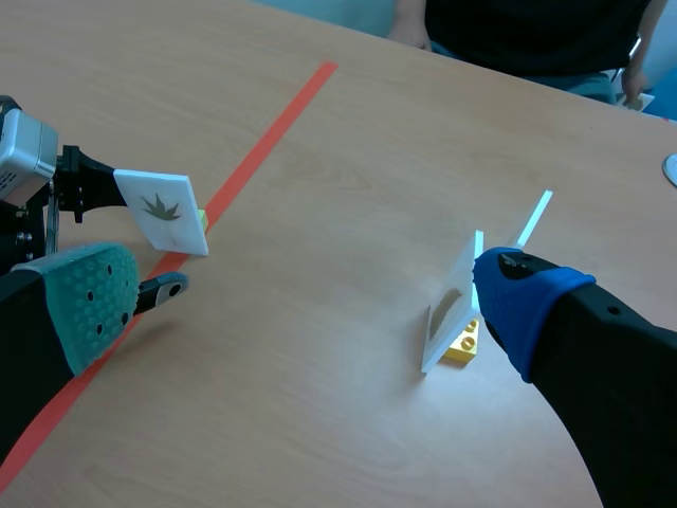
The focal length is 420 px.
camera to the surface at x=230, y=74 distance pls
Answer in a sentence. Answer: The camera is separated from the surface at x=230, y=74 by 0.542 m.
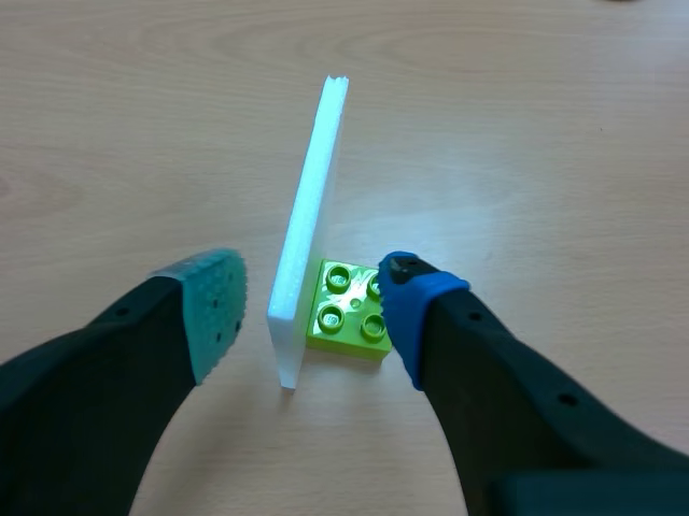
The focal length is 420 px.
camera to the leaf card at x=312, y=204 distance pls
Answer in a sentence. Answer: The camera is separated from the leaf card at x=312, y=204 by 0.098 m.
